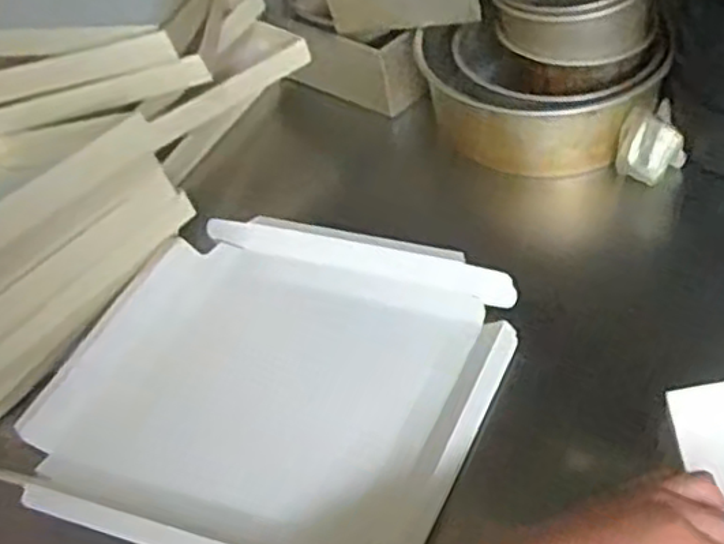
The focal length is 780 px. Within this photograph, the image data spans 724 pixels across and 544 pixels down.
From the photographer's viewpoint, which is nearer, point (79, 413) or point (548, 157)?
point (79, 413)

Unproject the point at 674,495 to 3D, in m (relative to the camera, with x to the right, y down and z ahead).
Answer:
(0.190, 0.135, 0.438)

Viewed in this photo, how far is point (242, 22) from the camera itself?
3.021 feet

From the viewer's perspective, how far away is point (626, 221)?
798 millimetres

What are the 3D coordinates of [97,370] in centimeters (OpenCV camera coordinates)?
(-20.1, 8.4, 67.8)

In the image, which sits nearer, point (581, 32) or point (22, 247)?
point (22, 247)

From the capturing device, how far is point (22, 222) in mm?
606

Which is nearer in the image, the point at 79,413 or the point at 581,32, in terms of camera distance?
the point at 79,413

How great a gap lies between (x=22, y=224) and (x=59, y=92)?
218 millimetres

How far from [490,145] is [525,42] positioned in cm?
10.3

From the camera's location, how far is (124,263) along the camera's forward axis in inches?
27.69

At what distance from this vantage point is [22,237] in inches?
24.07

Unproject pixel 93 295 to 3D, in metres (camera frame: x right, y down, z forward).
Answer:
(-0.203, 0.026, 0.687)

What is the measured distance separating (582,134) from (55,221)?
457mm

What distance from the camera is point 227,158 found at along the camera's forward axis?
3.107 ft

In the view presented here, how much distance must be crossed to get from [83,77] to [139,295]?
19.8 centimetres

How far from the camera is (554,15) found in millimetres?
787

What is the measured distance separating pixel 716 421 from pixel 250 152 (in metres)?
0.627

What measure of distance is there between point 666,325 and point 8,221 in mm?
589

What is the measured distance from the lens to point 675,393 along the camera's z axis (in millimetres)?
538

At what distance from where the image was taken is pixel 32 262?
24.65 inches
